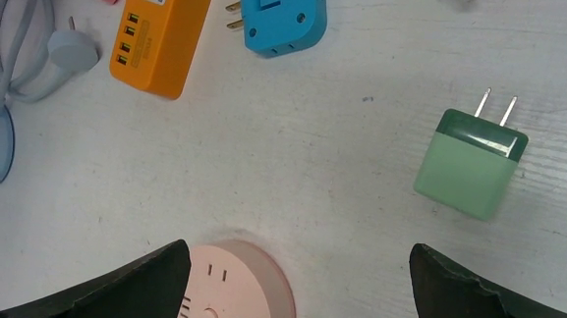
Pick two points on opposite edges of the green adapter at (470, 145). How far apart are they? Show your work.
True span ≈ 4.0 cm
Edges: (436, 131), (516, 165)
Span in the image = √((516 - 436)² + (165 - 131)²) = 87 px
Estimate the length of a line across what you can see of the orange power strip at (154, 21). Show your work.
True span ≈ 5.7 cm
Edges: (123, 12), (198, 35)
Span in the image = √((198 - 123)² + (35 - 12)²) = 78 px
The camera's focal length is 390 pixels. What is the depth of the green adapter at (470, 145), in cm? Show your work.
Distance = focal length · true span / span in the image = 390 · 4.0 / 87 = 17.9 cm
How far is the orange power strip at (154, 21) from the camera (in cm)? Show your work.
Distance = focal length · true span / span in the image = 390 · 5.7 / 78 = 28.5 cm
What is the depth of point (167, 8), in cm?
26.2
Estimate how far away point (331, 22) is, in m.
0.242
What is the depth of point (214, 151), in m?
0.288
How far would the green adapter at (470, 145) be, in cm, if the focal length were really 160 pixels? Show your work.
Distance = focal length · true span / span in the image = 160 · 4.0 / 87 = 7.4 cm
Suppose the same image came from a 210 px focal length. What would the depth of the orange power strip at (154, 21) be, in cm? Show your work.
Distance = focal length · true span / span in the image = 210 · 5.7 / 78 = 15.3 cm
